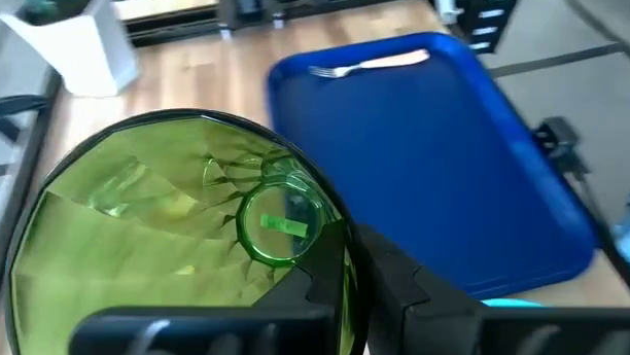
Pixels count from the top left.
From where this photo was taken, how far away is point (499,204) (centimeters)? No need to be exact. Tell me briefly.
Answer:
Point (499,204) has a depth from the camera of 43 cm.
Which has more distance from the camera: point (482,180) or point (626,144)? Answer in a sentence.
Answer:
Of point (626,144) and point (482,180), the one farther from the camera is point (626,144).
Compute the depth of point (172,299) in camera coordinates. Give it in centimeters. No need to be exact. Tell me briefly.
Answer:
The camera is separated from point (172,299) by 13 cm.
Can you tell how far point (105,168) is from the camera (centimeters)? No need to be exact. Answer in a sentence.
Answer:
As far as I can tell, point (105,168) is 12 cm from the camera.
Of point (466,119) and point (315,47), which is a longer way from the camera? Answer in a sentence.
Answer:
Depth comparison of point (466,119) and point (315,47): the farther is point (315,47).
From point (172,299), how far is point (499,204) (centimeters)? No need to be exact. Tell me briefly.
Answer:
Going straight from point (172,299) to point (499,204) covers 43 cm.
